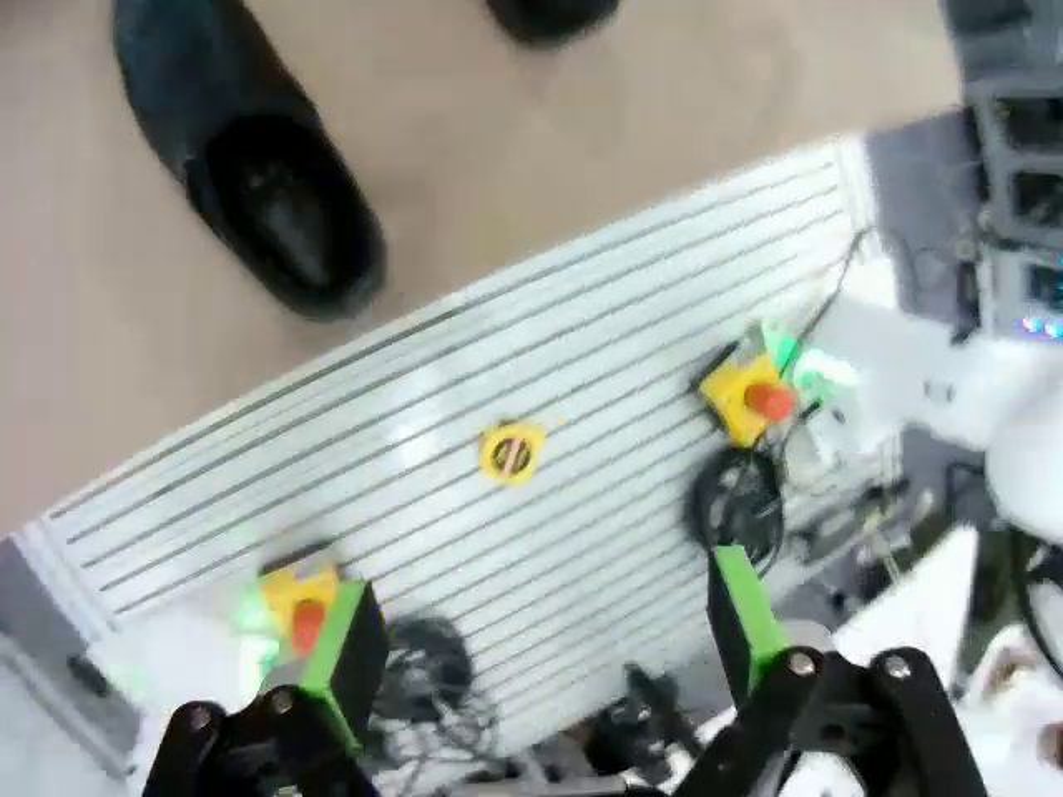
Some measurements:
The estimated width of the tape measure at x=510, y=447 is 6 centimetres.
